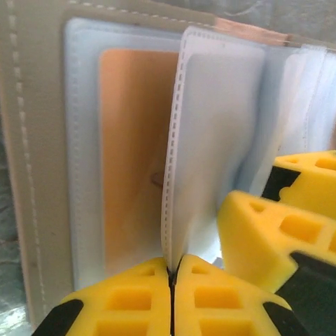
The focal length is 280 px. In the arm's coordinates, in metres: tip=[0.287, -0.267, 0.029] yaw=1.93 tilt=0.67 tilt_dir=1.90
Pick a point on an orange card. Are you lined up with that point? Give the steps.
Orange card: pixel (131, 154)
Where the gripper would land if lowered straight down: (154, 253)
Offset right in the picture ≈ -0.003 m
Offset up in the picture ≈ 0.040 m
Picture right, in the arm's axes = (cos(yaw), sin(yaw)) = (cos(1.93), sin(1.93)) = (-0.352, 0.936)
Picture up, in the arm's axes = (-sin(yaw), cos(yaw)) = (-0.936, -0.352)
Move = offset right · picture right + offset up · picture up = -0.003 · (-0.352, 0.936) + 0.040 · (-0.936, -0.352) = (-0.036, -0.017) m
Goal = tip + move = (0.287, -0.267) + (-0.036, -0.017) = (0.251, -0.284) m
Length of the move = √((-0.036)² + (-0.017)²) = 0.040 m
Lined up (within 0.02 m)? 0.040 ≥ 0.02, so no
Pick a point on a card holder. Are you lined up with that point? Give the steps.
Card holder: pixel (10, 140)
Where the gripper would land if lowered straight down: (154, 253)
Offset right in the picture ≈ -0.033 m
Offset up in the picture ≈ 0.051 m
Picture right, in the arm's axes = (cos(yaw), sin(yaw)) = (cos(1.93), sin(1.93)) = (-0.352, 0.936)
Picture up, in the arm's axes = (-sin(yaw), cos(yaw)) = (-0.936, -0.352)
Move = offset right · picture right + offset up · picture up = -0.033 · (-0.352, 0.936) + 0.051 · (-0.936, -0.352) = (-0.036, -0.049) m
Goal = tip + move = (0.287, -0.267) + (-0.036, -0.049) = (0.251, -0.316) m
Length of the move = √((-0.036)² + (-0.049)²) = 0.061 m
Lined up (within 0.02 m)? 0.061 ≥ 0.02, so no
